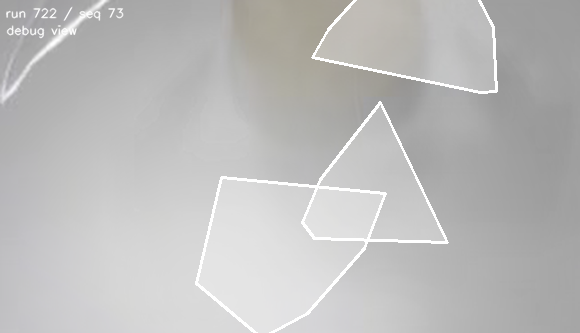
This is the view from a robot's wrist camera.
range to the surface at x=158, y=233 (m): 0.28
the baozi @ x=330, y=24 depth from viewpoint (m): 0.26
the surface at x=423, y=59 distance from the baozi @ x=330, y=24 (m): 0.04
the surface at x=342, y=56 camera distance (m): 0.26
